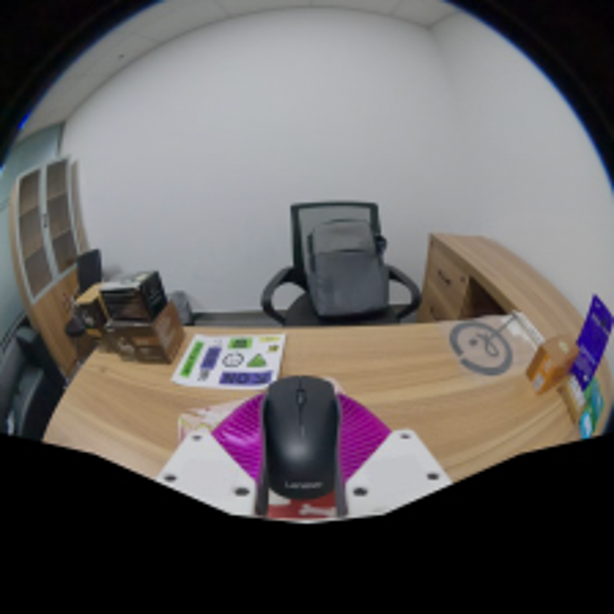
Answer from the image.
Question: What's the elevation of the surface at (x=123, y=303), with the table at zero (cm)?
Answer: Relative to the table, the height of the surface at (x=123, y=303) is 14 centimetres.

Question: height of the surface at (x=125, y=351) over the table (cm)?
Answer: Measured up from the table, the surface at (x=125, y=351) is at 3 centimetres.

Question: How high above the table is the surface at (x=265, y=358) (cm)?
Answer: Measured up from the table, the surface at (x=265, y=358) is at 0 centimetres.

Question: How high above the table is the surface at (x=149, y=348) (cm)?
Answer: Measured up from the table, the surface at (x=149, y=348) is at 4 centimetres.

